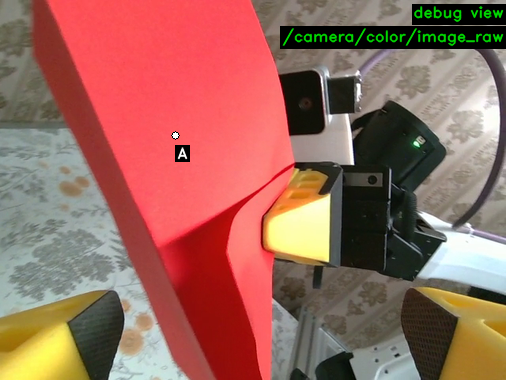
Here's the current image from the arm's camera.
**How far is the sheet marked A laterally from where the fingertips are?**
28 mm to the left to line up with the sheet marked A.

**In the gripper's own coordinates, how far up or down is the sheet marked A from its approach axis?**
Shift 44 mm up to line up.

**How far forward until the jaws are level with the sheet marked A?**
28 mm or so.

